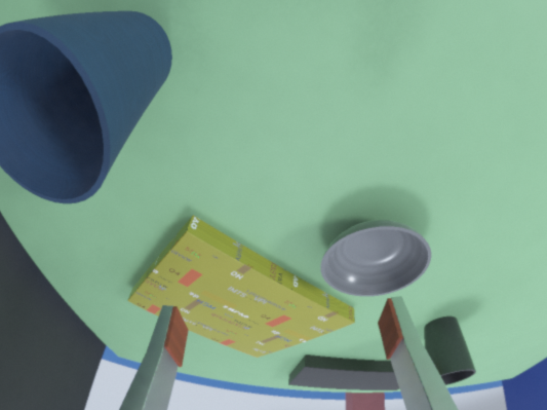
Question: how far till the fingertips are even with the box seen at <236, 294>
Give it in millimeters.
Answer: Estimated 113 mm.

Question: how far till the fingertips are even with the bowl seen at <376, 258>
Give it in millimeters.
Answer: Estimated 110 mm.

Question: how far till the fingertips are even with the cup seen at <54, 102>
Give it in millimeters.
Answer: Estimated 77 mm.

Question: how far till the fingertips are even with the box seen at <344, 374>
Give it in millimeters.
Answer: Estimated 118 mm.

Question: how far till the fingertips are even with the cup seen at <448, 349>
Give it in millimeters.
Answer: Estimated 62 mm.

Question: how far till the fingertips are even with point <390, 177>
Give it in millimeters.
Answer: Estimated 106 mm.

